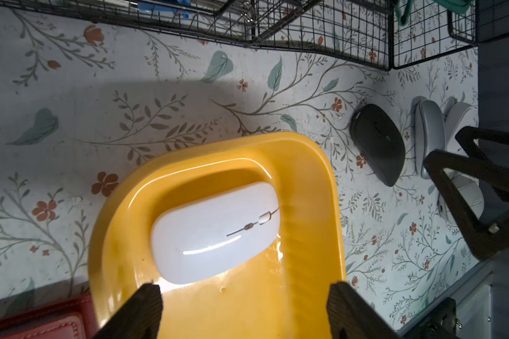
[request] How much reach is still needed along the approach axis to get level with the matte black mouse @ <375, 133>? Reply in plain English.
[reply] Estimated 0.199 metres.
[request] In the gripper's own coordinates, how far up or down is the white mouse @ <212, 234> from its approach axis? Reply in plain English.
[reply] You'd move 0.035 metres down.
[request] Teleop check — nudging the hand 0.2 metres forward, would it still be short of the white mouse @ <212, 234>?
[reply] no
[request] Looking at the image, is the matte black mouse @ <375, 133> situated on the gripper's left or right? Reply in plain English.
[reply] Looks like right.
